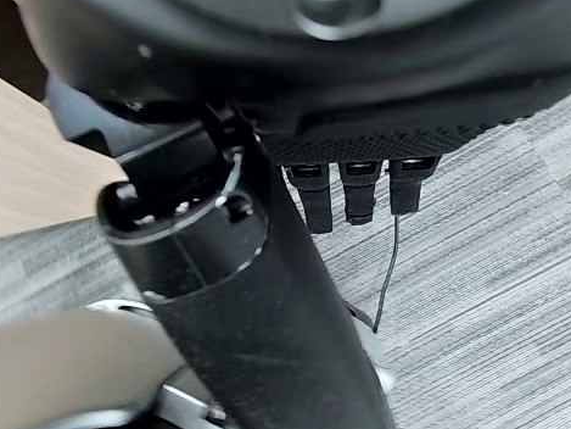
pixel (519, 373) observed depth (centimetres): 49
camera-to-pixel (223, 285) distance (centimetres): 7
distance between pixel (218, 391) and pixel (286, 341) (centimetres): 2
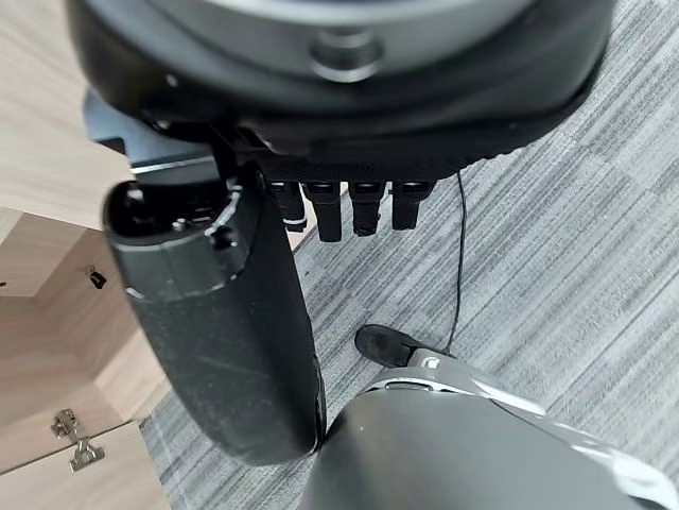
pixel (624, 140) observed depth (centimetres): 52
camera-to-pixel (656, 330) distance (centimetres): 49
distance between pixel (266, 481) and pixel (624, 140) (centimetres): 85
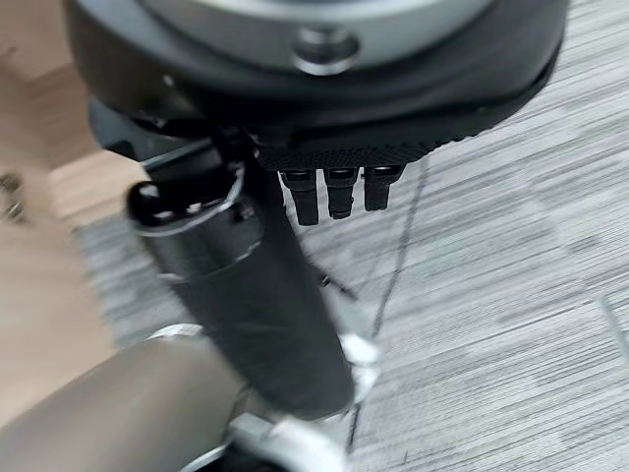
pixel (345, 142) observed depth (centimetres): 6
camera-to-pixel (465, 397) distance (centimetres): 54
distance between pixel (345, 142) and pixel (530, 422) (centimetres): 68
